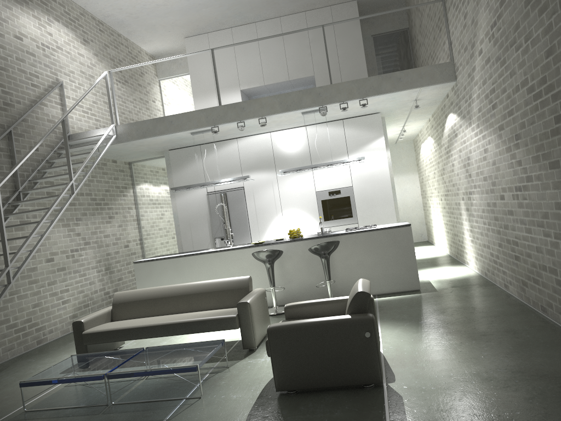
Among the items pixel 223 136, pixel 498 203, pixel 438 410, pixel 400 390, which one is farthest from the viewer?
pixel 223 136

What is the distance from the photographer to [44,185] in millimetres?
7663

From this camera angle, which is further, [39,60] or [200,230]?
[200,230]

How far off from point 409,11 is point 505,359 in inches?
371

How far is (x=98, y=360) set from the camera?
4.62 meters

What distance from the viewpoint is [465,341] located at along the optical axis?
4424 millimetres

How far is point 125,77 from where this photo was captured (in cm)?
1101

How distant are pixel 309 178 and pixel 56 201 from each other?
452cm

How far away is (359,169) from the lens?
29.7 feet

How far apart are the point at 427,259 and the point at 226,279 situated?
228 inches

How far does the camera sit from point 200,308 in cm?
582

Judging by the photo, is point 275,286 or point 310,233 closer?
point 275,286

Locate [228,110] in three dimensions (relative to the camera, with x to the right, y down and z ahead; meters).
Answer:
(-0.86, -1.63, 7.94)

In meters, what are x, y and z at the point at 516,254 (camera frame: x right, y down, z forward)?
(2.69, 0.50, 5.55)

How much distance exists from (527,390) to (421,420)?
0.79 m

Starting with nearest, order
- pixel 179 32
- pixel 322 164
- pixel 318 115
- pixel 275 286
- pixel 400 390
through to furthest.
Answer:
pixel 400 390 < pixel 275 286 < pixel 322 164 < pixel 318 115 < pixel 179 32

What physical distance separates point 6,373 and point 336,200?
587 cm

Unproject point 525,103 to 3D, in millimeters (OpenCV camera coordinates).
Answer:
(2290, -997, 4547)

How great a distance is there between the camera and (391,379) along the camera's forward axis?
3.76 meters

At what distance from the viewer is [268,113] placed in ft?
25.7

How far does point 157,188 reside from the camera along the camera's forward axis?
10471 millimetres

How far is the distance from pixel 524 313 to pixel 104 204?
7.40m

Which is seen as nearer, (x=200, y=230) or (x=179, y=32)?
(x=200, y=230)
